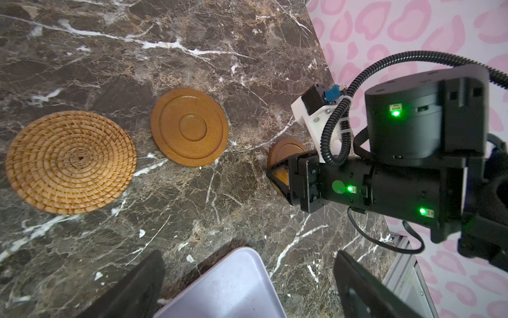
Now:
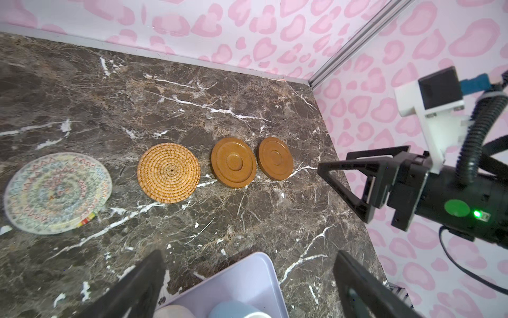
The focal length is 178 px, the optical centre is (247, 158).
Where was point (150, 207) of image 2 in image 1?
[51, 225]
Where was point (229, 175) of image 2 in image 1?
[186, 149]
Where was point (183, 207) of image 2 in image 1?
[115, 211]
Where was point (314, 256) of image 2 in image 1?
[312, 230]
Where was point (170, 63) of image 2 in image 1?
out of view
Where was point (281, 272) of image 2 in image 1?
[273, 260]
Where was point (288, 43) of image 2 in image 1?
out of view
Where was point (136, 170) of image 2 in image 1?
[5, 170]
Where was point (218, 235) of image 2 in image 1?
[179, 239]
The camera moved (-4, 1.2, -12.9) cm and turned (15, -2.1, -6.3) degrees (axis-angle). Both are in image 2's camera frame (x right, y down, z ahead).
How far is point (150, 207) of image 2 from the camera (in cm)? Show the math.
Match in image 1: (51, 225)
Lens distortion: small
With the camera's turn undone = (51, 225) rotated by (-15, 2.1, 6.3) degrees = (32, 256)
Disparity in x = 32 - 150 = -118 px
Pixels from centre = 32 - 247 = -215 px
Depth = (focal length * move right - pixels from centre * move ahead) / disparity = (178 * (-4) - (-215) * (-12.9)) / (-118) = (-712 - 2773.5) / (-118) = -3485.5 / (-118) = 29.5 cm
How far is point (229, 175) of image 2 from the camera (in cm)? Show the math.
Match in image 1: (186, 149)
Lens distortion: small
With the camera's turn undone = (186, 149) rotated by (-15, 2.1, 6.3) degrees = (191, 189)
Disparity in x = 191 - 229 = -38 px
Pixels from centre = 191 - 247 = -56 px
Depth = (focal length * move right - pixels from centre * move ahead) / disparity = (178 * (-4) - (-56) * (-12.9)) / (-38) = (-712 - 722.4) / (-38) = -1434.4 / (-38) = 37.7 cm
